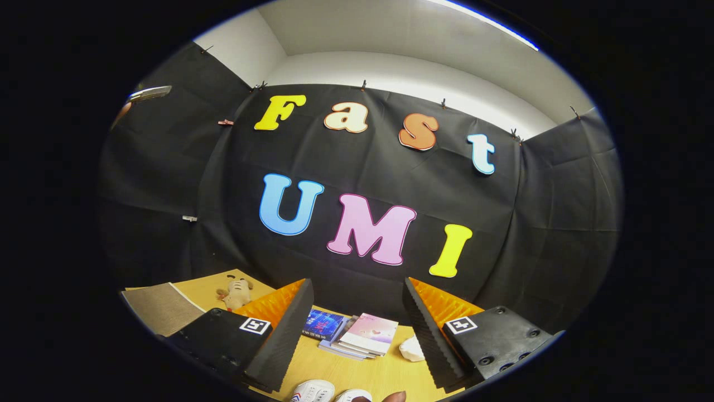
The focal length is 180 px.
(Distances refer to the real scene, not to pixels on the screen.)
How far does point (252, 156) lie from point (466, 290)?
144.7 cm

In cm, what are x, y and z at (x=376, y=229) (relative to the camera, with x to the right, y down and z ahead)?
(6.1, 10.7, 79.5)

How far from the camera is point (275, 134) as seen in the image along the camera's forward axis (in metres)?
0.91

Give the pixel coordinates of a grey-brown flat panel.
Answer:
[162,307]

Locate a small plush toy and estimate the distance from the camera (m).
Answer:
[237, 292], 0.526 m

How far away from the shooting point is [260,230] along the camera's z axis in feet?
2.80

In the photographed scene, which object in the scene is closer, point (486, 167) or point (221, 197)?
point (486, 167)

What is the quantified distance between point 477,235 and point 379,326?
2.103ft

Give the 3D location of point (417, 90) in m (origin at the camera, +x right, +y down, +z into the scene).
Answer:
(0.348, -0.864, 0.899)

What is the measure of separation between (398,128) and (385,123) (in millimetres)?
73

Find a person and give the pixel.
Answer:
[394, 396]

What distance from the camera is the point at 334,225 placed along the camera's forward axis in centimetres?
81.5

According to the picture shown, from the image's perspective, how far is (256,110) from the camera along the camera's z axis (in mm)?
957

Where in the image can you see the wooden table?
(334,365)

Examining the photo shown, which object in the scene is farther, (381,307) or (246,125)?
(246,125)

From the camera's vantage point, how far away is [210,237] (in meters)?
0.85

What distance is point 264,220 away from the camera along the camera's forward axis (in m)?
0.85

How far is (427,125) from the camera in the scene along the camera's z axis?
0.83 meters

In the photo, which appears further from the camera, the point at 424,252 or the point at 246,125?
the point at 246,125

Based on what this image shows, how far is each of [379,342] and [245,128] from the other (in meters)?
1.48

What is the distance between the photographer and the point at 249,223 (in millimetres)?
866
